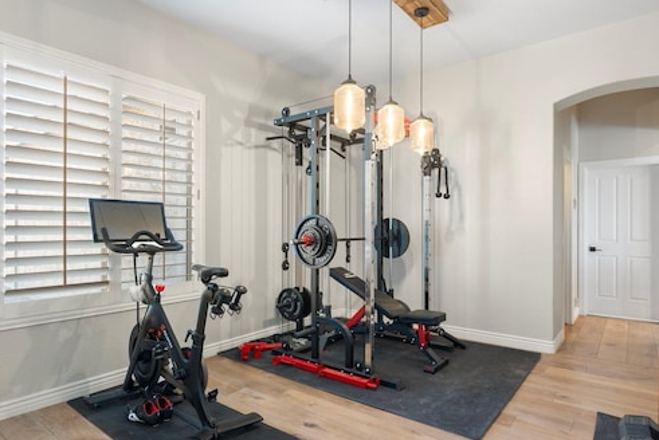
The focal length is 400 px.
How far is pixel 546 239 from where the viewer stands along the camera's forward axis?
3.84m

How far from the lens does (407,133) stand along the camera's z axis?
14.3 ft

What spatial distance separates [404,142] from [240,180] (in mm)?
2051

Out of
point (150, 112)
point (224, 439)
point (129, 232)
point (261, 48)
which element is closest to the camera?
point (224, 439)

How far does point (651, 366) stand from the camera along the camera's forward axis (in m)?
3.38

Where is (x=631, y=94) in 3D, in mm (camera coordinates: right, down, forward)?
(3780, -1564, 5000)

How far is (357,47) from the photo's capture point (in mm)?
4082

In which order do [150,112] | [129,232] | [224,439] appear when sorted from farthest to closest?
[150,112] → [129,232] → [224,439]

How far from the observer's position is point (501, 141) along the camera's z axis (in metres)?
4.13

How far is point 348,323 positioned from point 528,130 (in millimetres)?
2607

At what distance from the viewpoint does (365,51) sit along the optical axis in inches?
164

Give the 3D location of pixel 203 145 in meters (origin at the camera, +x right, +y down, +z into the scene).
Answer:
(-1.14, -0.67, 3.69)

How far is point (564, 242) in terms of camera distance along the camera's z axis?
185 inches

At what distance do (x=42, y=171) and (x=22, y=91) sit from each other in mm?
509

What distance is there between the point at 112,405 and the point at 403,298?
322 centimetres

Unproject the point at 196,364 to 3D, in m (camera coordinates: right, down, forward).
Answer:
(-0.75, 0.82, 2.29)

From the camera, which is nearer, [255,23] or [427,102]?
[255,23]

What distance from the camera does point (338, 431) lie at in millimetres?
2366

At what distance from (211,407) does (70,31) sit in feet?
9.08

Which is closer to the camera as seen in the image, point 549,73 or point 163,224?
point 163,224

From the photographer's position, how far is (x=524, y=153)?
398 centimetres

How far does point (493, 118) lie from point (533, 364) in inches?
95.7
